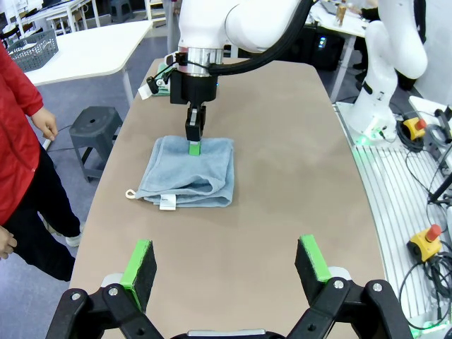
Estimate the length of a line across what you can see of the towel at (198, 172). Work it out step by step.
Real span ≈ 19.1 cm
Endpoints: (146, 169), (233, 174)
Span in pixels = √((233 - 146)² + (174 - 169)²) = 87 px
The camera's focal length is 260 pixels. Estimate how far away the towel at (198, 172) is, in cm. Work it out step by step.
Depth = focal length × real span / span in pixels = 260 × 19.1 / 87 = 57.1 cm
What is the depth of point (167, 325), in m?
0.355
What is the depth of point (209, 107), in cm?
69.0
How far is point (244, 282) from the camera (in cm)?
40.7
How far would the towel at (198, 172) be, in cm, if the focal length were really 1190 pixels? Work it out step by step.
Depth = focal length × real span / span in pixels = 1190 × 19.1 / 87 = 261.3 cm
